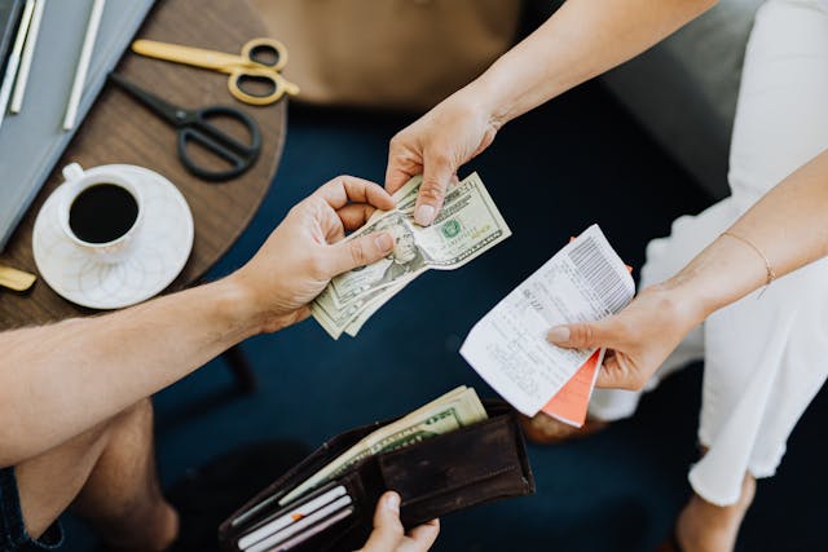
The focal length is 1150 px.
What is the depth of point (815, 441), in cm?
132.4
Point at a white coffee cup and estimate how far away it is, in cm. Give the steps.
Location: (86, 182)
Opposite edges: (76, 163), (118, 261)
Apparent size = sqrt((118 - 76)^2 + (261 - 163)^2) = 107 px
Actual size: about 8.3 cm
Distance from the camera = focal length * actual size / apparent size = 1150 * 8.3 / 107 = 89.2 cm
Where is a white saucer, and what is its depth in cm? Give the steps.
Location: (141, 260)
Opposite edges: (43, 277), (192, 221)
Apparent size = sqrt((192 - 43)^2 + (277 - 221)^2) = 159 px
Actual size: about 12.8 cm
Distance from the camera = focal length * actual size / apparent size = 1150 * 12.8 / 159 = 92.6 cm
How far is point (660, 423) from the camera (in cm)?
133.2
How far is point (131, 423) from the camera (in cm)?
102.5
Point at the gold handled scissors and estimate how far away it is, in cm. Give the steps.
Location: (236, 66)
Opposite edges: (132, 43), (298, 87)
Apparent size = sqrt((298 - 132)^2 + (87 - 43)^2) = 172 px
Actual size: about 14.9 cm
Distance from the camera = focal length * actual size / apparent size = 1150 * 14.9 / 172 = 99.6 cm
